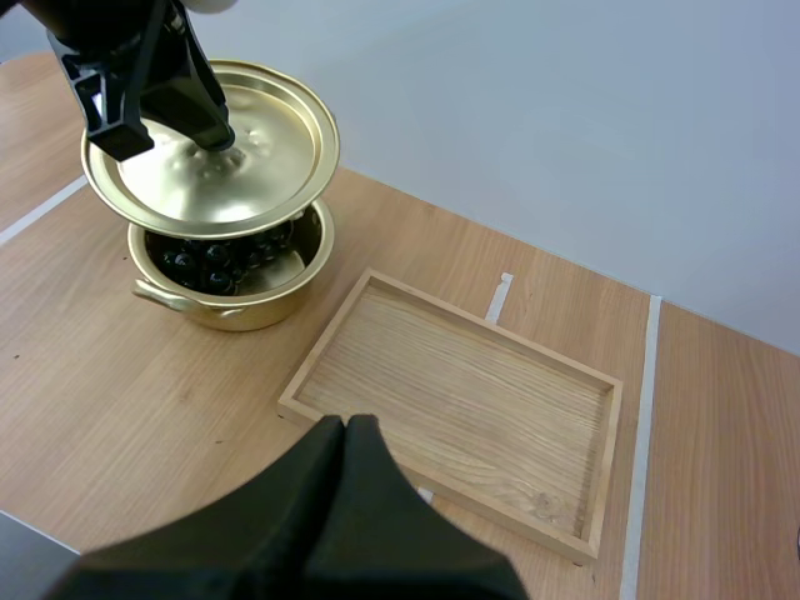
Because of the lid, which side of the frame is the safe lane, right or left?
Right
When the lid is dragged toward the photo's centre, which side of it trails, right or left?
Left
